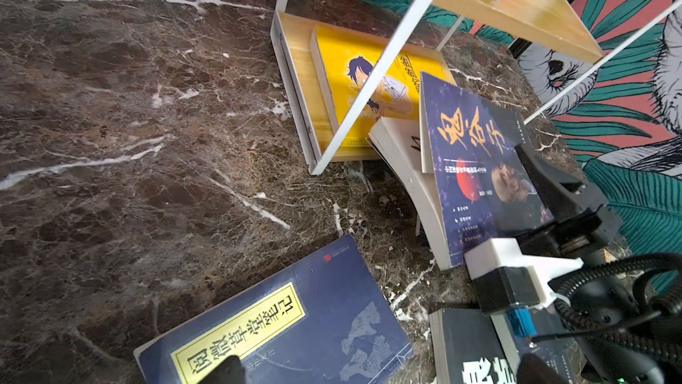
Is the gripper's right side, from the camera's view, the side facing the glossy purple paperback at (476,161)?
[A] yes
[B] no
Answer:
A
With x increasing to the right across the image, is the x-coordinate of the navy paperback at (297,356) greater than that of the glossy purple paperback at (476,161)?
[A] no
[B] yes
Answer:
A
